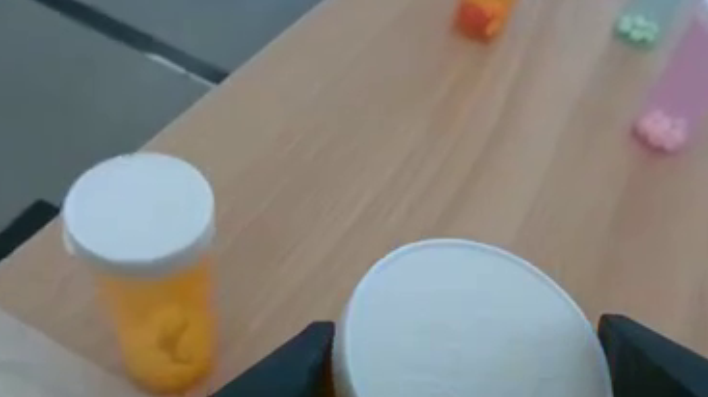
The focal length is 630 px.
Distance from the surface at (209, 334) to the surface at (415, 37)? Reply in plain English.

The surface at (415, 37) and the surface at (209, 334) sit about 17.3cm from each other.

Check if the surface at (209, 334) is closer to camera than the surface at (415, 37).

yes

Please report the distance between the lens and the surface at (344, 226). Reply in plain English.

The picture puts the surface at (344, 226) at a depth of 20.1cm.

